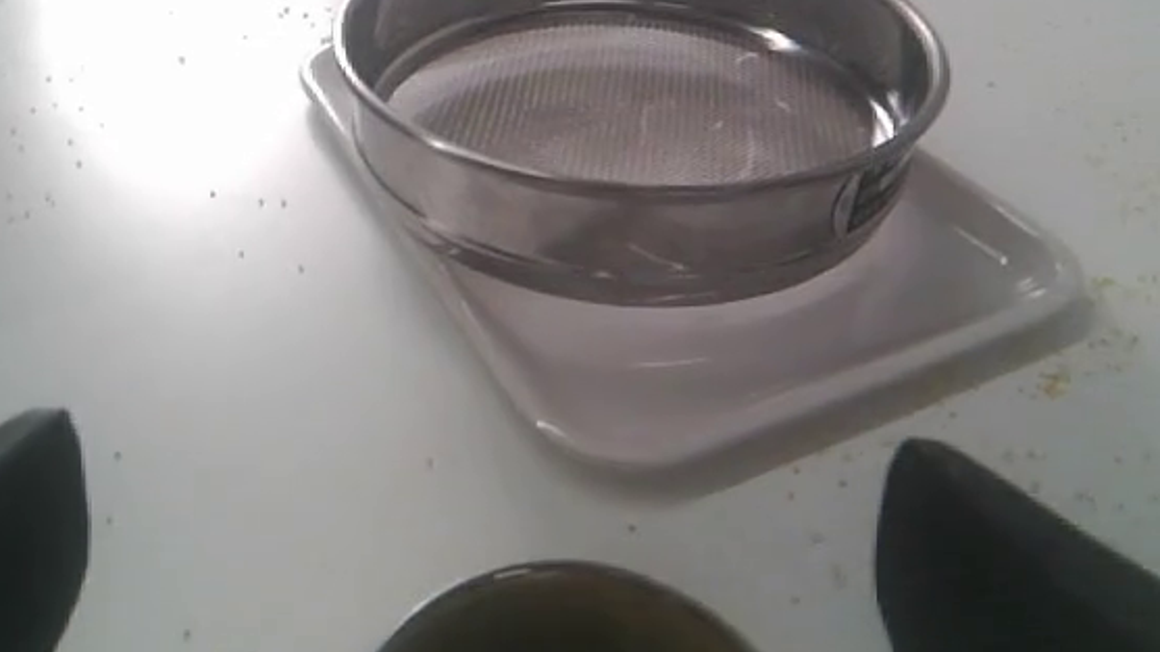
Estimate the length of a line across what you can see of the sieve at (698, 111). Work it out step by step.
Actual size ≈ 18.3 cm
Opposite edges: (355, 111), (938, 111)
Size in the image = 938 - 355 = 583 px
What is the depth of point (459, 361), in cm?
31.2
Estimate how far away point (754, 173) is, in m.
0.378
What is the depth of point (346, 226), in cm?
36.8
